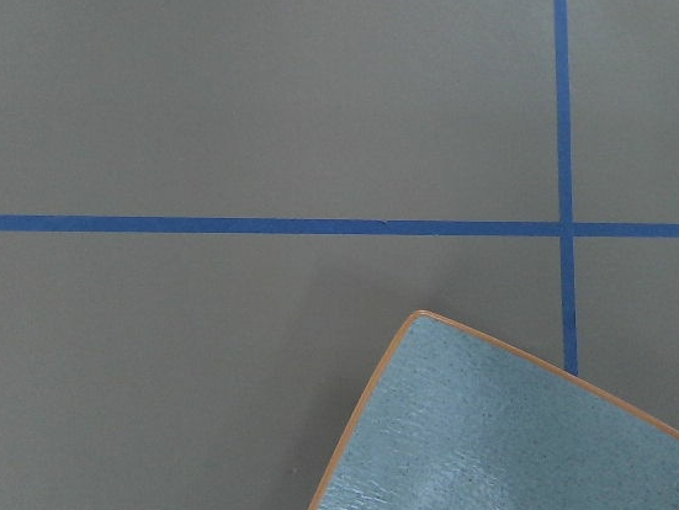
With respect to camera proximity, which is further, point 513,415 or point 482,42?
point 482,42

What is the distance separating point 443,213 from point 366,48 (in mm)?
127

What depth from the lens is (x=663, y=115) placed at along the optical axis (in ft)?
1.406

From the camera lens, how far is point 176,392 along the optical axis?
0.369 meters

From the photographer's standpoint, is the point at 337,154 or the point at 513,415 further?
the point at 337,154

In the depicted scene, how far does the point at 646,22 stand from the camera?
0.431 metres

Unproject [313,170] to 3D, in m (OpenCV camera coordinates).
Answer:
(-0.018, -0.057, 0.389)

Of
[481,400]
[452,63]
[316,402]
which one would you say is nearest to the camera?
[481,400]

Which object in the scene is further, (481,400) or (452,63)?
(452,63)

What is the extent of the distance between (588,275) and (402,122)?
0.174 meters

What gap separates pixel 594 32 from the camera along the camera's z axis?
1.391 feet

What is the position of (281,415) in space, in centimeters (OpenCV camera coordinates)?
(-3.8, 10.6, 37.7)

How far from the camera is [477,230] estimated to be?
1.324 ft

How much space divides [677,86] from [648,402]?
0.780 feet

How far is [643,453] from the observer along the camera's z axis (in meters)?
0.353

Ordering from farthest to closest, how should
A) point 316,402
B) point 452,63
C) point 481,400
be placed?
point 452,63
point 316,402
point 481,400

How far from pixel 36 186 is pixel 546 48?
36.5cm

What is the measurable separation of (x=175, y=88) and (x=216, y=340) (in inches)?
6.64

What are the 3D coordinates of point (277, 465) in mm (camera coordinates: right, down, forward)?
(-40, 137, 375)

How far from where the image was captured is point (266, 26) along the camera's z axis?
0.389 m

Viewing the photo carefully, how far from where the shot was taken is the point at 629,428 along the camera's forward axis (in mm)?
351

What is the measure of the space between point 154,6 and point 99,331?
216 mm

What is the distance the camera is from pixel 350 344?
386 mm
